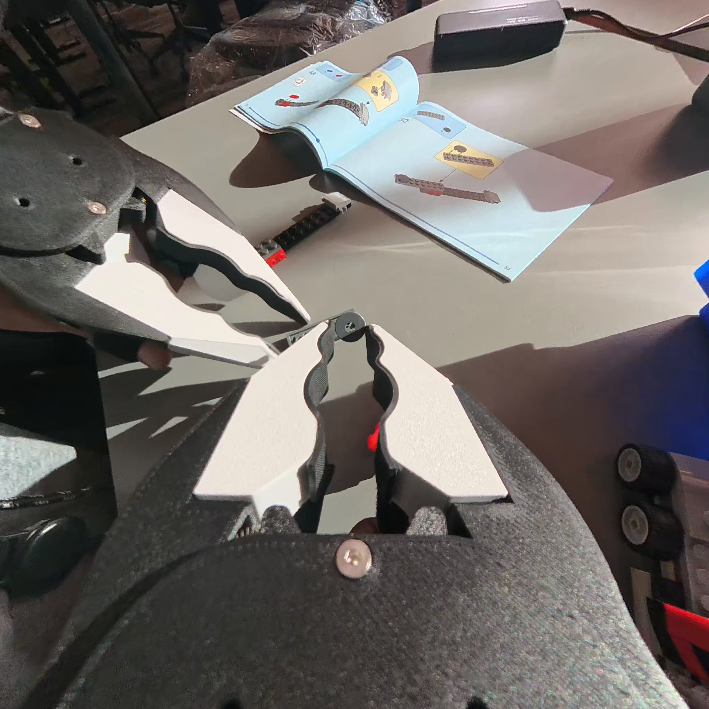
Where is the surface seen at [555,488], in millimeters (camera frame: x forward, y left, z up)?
(67, -45, -30)

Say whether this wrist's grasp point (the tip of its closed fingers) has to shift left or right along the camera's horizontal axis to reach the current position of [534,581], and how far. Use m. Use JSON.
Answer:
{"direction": "right", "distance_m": 0.031}

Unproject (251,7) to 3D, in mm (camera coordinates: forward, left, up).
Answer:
(935, 325, 1091)

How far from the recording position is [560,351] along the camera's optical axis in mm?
172

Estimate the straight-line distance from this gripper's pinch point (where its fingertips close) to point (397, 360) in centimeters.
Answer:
5.1

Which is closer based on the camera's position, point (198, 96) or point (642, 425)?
point (642, 425)

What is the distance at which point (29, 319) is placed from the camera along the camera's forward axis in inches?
5.92

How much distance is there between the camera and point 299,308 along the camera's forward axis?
189mm

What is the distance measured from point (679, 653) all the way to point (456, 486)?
108 millimetres

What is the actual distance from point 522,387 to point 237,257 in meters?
0.177

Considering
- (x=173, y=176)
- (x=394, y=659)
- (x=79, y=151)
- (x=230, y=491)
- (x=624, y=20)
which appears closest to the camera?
(x=394, y=659)

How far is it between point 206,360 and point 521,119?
13.44 inches

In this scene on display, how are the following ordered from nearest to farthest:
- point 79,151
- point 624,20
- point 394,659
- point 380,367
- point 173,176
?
point 394,659
point 380,367
point 79,151
point 173,176
point 624,20

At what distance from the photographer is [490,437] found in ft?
0.258

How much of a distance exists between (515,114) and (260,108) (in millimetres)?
272

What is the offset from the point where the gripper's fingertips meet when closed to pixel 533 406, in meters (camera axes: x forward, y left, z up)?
(0.008, -0.098, -0.043)

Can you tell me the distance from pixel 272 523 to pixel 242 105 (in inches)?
17.79

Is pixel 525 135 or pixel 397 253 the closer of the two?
pixel 397 253

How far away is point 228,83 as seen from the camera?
74.0cm

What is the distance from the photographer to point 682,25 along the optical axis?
30.5cm

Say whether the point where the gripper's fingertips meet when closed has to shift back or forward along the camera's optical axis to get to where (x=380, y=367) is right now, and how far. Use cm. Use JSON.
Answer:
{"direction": "back", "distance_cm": 4.9}

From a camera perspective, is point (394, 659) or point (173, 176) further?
point (173, 176)

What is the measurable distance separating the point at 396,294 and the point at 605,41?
38.2cm

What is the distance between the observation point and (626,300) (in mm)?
180

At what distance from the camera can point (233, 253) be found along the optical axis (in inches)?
6.69

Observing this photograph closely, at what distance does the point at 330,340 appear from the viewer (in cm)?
12.9

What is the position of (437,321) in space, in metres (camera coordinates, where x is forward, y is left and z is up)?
(0.191, -0.053, 0.021)
